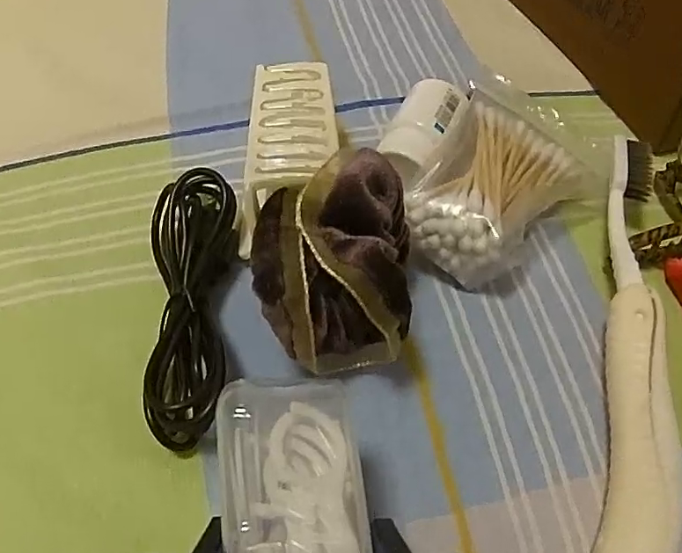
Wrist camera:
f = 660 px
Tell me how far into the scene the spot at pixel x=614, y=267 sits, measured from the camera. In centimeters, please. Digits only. 21.1
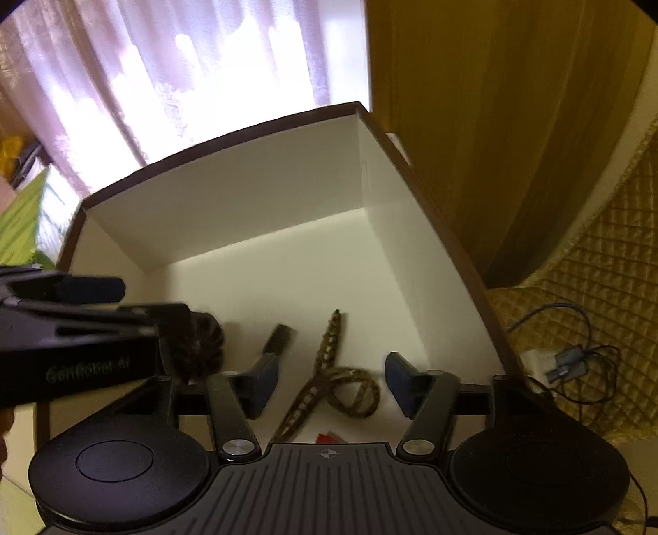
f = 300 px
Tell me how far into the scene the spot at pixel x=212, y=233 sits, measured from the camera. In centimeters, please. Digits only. 26.5
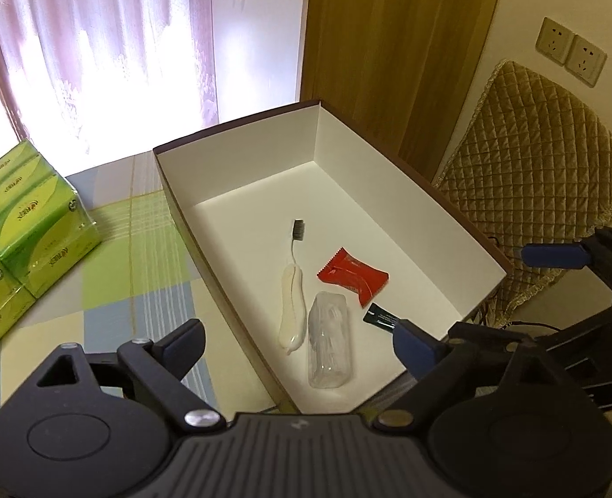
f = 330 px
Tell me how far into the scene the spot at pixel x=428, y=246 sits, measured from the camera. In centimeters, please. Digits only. 37.5
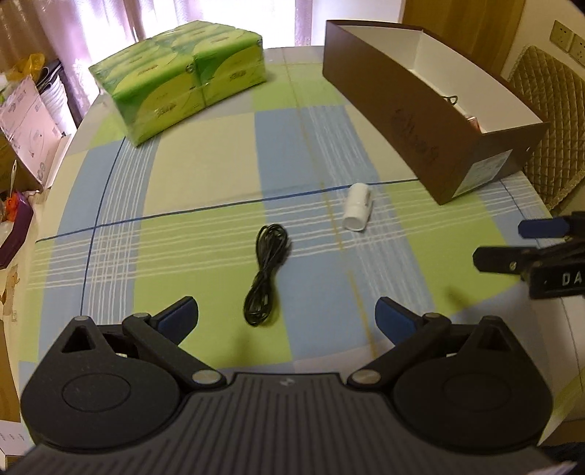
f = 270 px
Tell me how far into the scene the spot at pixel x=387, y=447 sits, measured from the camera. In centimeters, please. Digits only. 3.7
